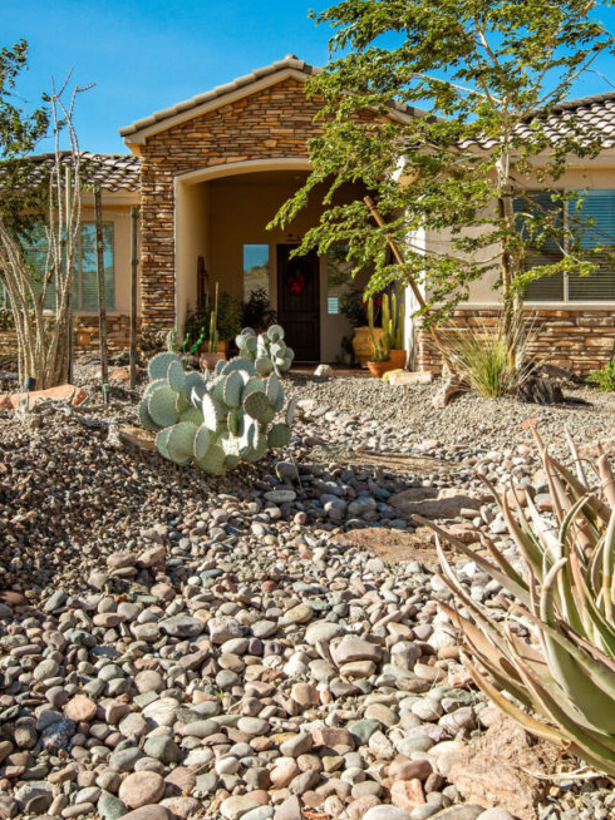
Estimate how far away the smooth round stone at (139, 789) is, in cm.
263.5
